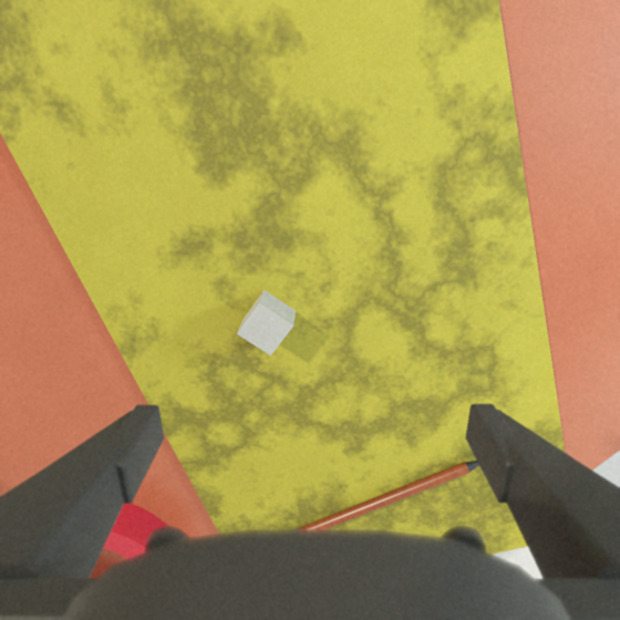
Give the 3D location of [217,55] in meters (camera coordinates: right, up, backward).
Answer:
(-0.042, 0.115, -0.191)

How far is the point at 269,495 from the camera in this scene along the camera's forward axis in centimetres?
28.3

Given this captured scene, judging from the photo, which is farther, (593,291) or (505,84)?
(593,291)

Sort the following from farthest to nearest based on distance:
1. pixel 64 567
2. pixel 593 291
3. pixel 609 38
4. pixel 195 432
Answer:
pixel 195 432
pixel 593 291
pixel 609 38
pixel 64 567

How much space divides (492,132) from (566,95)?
37 millimetres

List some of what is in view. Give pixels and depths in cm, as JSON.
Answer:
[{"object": "pen", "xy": [392, 496], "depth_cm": 27.3}, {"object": "block", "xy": [267, 322], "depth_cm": 21.5}]

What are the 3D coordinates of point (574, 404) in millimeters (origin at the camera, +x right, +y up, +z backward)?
(161, -58, -257)

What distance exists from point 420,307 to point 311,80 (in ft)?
0.414

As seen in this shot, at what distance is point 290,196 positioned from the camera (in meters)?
0.213

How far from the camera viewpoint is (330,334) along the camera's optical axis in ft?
0.786

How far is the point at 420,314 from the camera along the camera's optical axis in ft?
0.769

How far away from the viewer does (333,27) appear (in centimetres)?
18.6

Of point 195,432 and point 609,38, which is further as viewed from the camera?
point 195,432

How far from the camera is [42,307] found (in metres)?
0.240

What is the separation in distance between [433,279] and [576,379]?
0.111 m

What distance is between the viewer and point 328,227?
0.218 meters

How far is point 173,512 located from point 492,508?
0.714ft

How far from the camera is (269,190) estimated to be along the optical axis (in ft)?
0.695
